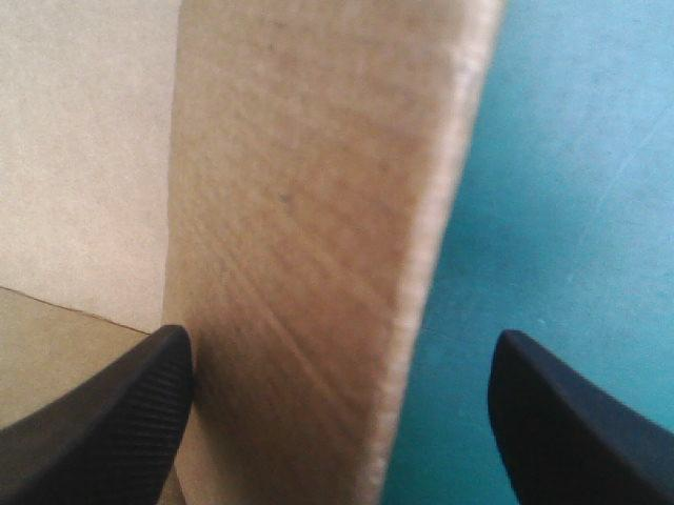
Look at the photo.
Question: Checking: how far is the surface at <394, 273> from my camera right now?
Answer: 2.4 inches

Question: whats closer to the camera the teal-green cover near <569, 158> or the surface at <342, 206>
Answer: the surface at <342, 206>

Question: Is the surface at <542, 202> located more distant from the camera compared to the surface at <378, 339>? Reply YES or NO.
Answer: YES

